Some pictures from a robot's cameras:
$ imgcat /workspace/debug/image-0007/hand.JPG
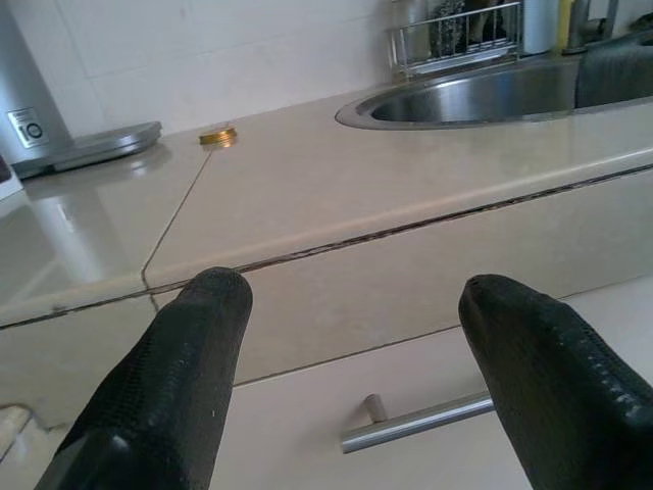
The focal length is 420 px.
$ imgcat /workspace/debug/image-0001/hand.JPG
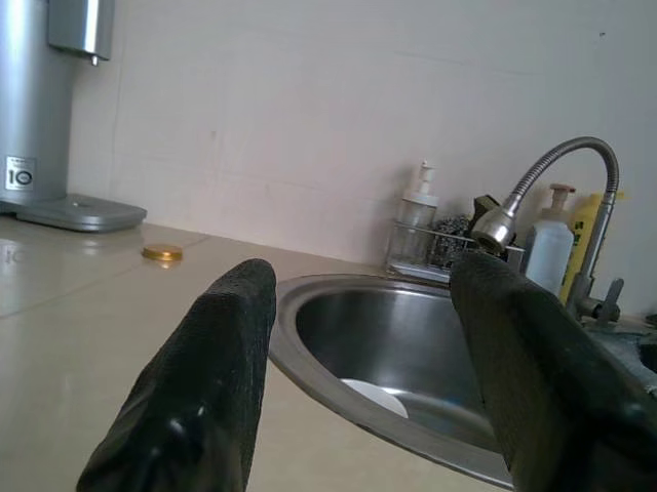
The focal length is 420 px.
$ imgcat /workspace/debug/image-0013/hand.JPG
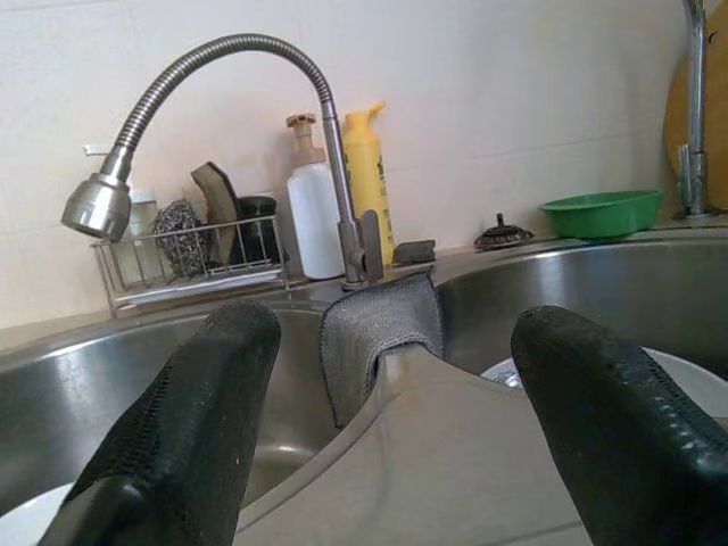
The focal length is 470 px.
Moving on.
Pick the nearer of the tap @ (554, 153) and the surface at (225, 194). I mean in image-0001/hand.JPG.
tap @ (554, 153)
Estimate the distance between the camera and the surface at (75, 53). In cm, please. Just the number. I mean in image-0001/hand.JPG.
60.7
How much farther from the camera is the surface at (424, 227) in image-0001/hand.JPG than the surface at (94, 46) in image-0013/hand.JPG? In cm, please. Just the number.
13.7
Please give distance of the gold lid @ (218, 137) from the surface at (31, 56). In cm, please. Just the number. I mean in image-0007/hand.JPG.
31.9
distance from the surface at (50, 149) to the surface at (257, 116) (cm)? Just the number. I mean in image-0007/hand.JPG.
30.8
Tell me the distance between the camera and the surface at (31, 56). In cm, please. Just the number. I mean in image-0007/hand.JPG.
60.0
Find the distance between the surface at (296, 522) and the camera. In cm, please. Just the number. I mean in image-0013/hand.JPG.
15.4
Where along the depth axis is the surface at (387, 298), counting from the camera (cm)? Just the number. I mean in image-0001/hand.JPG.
61.2
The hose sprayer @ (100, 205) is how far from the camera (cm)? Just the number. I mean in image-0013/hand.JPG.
33.0
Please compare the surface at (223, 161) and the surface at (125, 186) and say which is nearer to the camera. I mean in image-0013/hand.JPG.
surface at (125, 186)
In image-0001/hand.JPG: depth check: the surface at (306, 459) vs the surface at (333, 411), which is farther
surface at (333, 411)
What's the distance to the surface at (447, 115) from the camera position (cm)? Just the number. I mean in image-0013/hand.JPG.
60.1
